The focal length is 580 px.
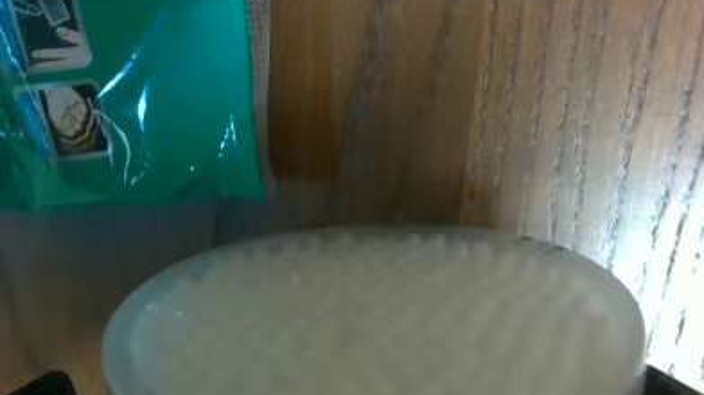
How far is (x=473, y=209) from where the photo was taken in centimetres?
12.7

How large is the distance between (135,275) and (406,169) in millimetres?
73

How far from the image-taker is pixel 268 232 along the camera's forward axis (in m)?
0.14

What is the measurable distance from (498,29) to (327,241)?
0.06 meters

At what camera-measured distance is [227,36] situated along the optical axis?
0.11 metres

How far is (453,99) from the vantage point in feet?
0.40

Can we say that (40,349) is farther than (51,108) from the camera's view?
Yes

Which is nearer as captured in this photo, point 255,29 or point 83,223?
point 255,29

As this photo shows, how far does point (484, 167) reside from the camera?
0.12 metres

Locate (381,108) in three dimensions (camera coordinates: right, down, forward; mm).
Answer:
(6, -19, 125)

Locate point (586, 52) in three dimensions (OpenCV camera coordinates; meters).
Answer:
(0.046, -0.029, 0.117)

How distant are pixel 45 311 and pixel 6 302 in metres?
0.01

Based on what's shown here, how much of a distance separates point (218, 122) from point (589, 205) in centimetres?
7.8

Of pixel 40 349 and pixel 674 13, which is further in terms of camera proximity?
pixel 40 349

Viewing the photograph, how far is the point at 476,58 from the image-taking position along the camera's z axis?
0.394 feet

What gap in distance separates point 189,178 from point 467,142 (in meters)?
0.06

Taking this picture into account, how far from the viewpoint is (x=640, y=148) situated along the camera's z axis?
119mm

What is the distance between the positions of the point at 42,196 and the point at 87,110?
1.00 inches

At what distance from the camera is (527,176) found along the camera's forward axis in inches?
4.87

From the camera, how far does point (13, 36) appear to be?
0.11m

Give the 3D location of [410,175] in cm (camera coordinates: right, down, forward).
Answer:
(1.3, -0.5, 12.7)
